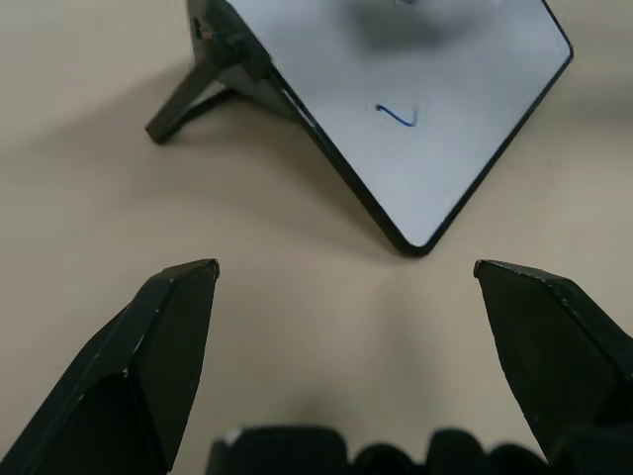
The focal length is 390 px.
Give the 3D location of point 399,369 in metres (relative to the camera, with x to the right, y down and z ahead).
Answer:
(0.029, 0.046, 0.138)

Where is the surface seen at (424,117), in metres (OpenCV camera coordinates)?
(0.053, -0.060, 0.189)

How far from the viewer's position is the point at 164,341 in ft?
0.220

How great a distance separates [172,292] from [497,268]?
0.237 ft

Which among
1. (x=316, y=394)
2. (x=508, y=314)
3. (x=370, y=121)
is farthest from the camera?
(x=370, y=121)

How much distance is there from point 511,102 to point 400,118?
0.284ft

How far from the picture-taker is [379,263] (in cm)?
16.9

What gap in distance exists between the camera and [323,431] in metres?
0.056

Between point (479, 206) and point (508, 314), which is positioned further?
point (479, 206)

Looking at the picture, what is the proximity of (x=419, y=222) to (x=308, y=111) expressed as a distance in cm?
6.8

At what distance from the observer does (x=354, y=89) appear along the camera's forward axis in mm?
175

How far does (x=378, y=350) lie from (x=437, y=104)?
127 millimetres

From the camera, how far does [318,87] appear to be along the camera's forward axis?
0.167 metres

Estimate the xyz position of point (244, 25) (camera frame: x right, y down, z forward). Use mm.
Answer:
(-29, -86, 155)

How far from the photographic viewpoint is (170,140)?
0.641 feet

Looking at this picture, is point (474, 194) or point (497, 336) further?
point (474, 194)

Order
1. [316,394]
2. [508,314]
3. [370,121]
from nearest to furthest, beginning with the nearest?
[508,314] < [316,394] < [370,121]

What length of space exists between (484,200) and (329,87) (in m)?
0.096

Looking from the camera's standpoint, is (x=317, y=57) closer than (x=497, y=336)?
No

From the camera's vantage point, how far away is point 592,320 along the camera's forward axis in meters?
0.066

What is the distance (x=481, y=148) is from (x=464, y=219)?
0.042 m

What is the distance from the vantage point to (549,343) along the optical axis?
0.236ft

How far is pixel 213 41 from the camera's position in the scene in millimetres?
157
